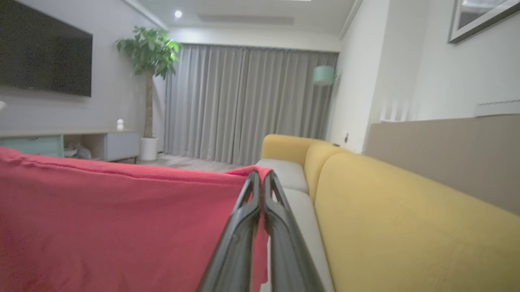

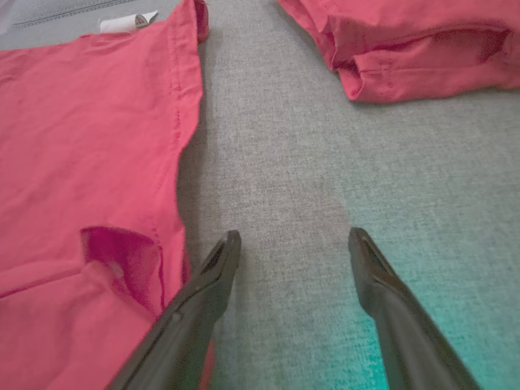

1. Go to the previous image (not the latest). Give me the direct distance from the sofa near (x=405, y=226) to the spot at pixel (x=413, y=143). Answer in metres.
0.69 m.
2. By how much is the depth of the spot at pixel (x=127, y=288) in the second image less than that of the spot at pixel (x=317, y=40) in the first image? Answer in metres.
2.94 m.
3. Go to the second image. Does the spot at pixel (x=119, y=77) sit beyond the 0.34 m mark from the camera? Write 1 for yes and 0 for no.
0
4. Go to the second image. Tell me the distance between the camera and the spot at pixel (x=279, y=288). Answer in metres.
0.10 m.
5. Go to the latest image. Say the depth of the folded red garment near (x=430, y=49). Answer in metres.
0.13 m.
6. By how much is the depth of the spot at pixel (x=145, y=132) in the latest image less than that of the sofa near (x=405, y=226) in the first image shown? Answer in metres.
0.24 m.
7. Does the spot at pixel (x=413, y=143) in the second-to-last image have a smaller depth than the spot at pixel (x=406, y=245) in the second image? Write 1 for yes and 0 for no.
0
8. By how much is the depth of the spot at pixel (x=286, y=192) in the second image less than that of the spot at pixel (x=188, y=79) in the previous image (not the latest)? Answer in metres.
3.37 m.
